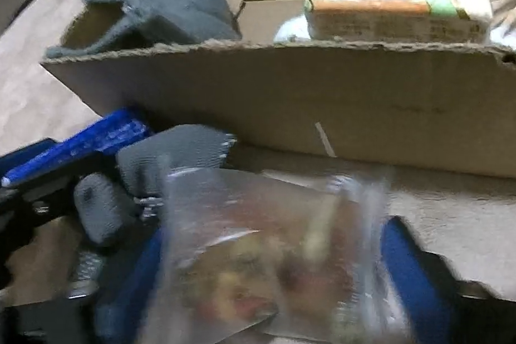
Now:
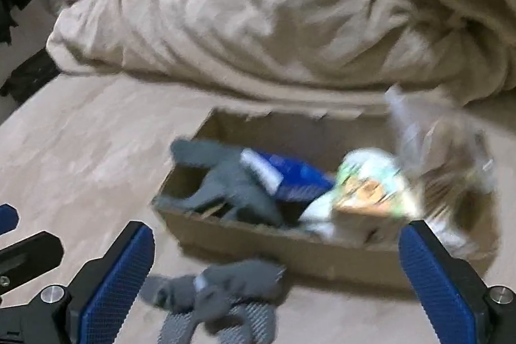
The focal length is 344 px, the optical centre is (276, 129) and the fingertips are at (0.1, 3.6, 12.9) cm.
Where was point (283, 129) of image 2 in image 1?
out of view
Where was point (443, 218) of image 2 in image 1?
out of view
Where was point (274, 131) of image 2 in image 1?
out of view
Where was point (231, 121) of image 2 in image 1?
out of view
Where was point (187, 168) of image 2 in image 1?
[103, 5]
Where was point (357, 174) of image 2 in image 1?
out of view
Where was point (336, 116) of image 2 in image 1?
out of view
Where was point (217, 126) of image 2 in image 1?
out of view
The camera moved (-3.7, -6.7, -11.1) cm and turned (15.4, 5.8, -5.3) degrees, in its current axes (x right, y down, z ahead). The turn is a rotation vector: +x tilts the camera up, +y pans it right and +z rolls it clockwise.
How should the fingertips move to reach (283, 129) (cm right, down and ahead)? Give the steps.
Match in image 1: out of view, so can't triangulate
Depth ≈ 32.1 cm
Right of the camera = (x - centre x) · depth / focal length = (283 - 276) · 32.1 / 344 = 0.7 cm
Down from the camera = (y - centre y) · depth / focal length = (129 - 129) · 32.1 / 344 = 0.0 cm
From the fingertips = (right, down, depth) - fingertips = (0.7, 0.0, 32.1) - (0.1, 3.6, 12.9) = (0.6, -3.6, 19.2) cm
Between the fingers? no
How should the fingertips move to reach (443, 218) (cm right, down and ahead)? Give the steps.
Match in image 1: out of view, so can't triangulate
Depth ≈ 22.8 cm
Right of the camera ≈ 12.4 cm
Down from the camera ≈ 6.6 cm
From the fingertips = (right, down, depth) - fingertips = (12.4, 6.6, 22.8) - (0.1, 3.6, 12.9) = (12.3, 3.0, 9.9) cm
Between the fingers? no
